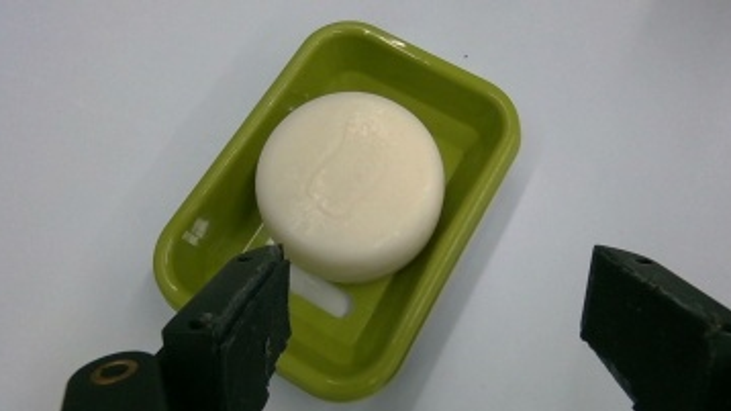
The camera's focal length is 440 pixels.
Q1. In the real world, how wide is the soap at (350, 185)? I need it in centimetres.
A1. Around 6.5 centimetres

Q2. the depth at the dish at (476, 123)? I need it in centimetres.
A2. Around 18.4 centimetres

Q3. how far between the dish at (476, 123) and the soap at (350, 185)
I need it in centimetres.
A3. Around 6.7 centimetres

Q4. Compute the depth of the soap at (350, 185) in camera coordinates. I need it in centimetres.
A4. Around 14.9 centimetres

